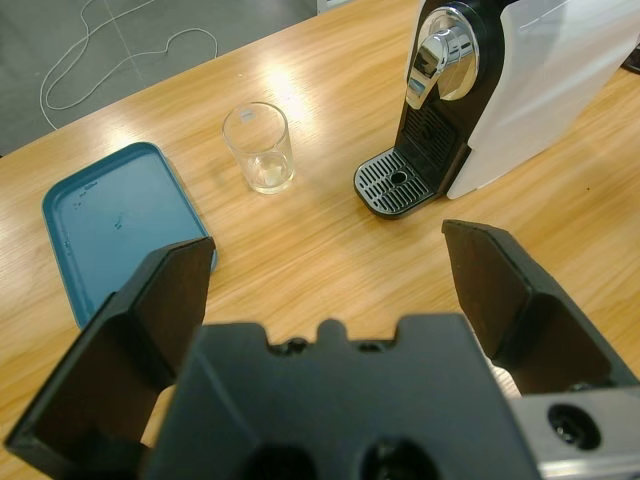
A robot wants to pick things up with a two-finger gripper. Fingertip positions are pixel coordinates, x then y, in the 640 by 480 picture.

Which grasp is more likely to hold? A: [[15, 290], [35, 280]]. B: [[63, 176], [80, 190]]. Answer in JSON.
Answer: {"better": "B", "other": "misses"}

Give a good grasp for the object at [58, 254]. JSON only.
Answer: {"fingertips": [[51, 262], [71, 250]]}

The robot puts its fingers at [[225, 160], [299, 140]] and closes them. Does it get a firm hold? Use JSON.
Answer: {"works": true}

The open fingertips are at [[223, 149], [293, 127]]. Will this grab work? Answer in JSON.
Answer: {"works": true}

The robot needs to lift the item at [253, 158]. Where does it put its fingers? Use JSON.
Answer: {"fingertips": [[223, 151], [295, 129]]}

